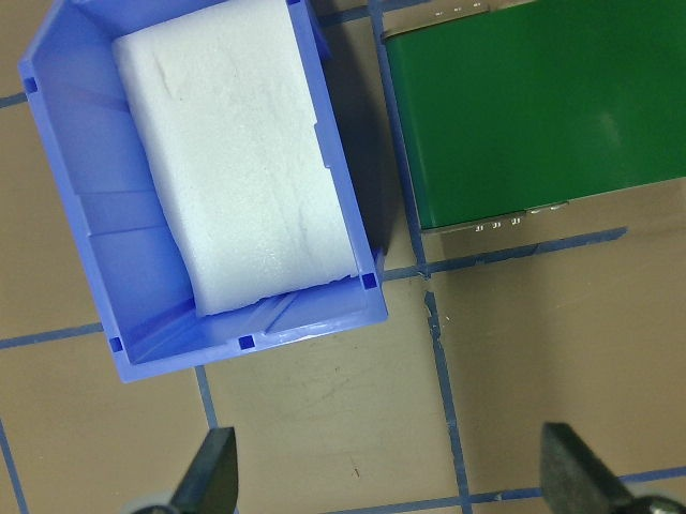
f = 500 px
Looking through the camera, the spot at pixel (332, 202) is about 43 centimeters away.
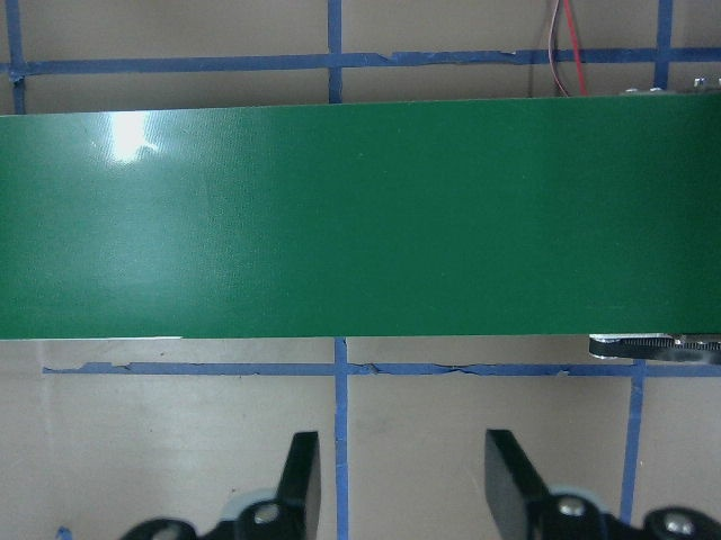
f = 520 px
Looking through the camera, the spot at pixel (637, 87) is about 38 centimeters away.
